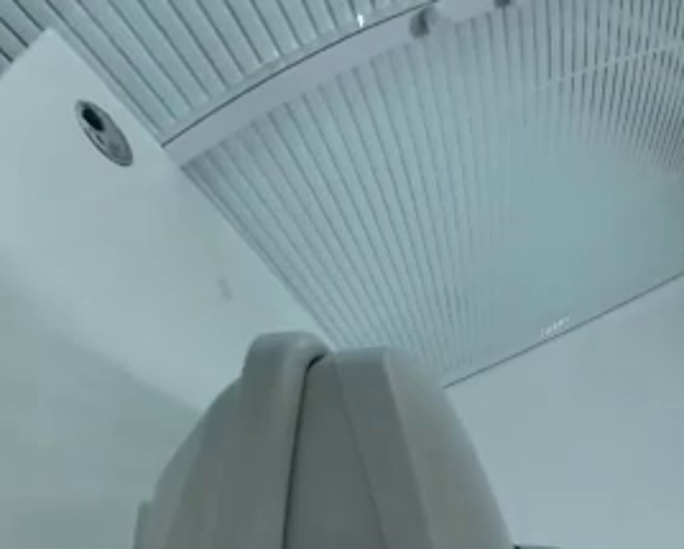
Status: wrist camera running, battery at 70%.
Q1. What is the distance between the camera and the small round fitting at (103,134)?
A1. 11.9 in.

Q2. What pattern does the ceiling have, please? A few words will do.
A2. Long parallel stripes or slats

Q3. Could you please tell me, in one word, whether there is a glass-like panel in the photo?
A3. Yes

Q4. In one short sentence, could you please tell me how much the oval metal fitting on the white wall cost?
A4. I'm sorry, but the photo can't show what the fitting cost.

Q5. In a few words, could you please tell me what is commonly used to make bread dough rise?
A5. Yeast, or a sourdough starter

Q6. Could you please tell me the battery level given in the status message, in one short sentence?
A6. The battery level is 70%.

